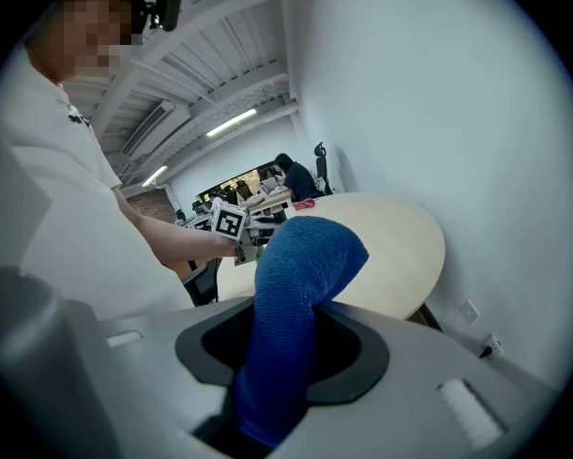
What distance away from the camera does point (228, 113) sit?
2.844m

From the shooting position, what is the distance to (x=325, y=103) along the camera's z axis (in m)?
1.244

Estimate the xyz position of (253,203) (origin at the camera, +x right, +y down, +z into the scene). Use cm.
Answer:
(-40.1, -32.2, 169.1)

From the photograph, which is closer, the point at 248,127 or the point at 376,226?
the point at 376,226

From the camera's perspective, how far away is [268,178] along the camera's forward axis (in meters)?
2.202

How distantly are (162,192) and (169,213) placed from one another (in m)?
0.851

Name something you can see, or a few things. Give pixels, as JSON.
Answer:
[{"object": "blue cloth", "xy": [306, 267]}]

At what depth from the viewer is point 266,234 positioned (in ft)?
1.125

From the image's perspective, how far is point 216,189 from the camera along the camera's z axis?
437.0 cm

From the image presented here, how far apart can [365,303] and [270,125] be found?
450.3 cm

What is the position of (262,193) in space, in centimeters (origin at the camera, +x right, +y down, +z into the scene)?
(-37.7, -55.5, 214.3)

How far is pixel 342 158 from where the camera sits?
1532mm

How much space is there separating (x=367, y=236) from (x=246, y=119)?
3.949 meters

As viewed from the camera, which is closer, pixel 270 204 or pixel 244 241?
pixel 244 241

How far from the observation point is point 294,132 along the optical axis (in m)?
3.542

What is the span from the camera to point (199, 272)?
0.685 metres

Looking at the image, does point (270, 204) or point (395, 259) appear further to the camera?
point (270, 204)

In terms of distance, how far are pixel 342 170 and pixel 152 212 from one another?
579.2 centimetres
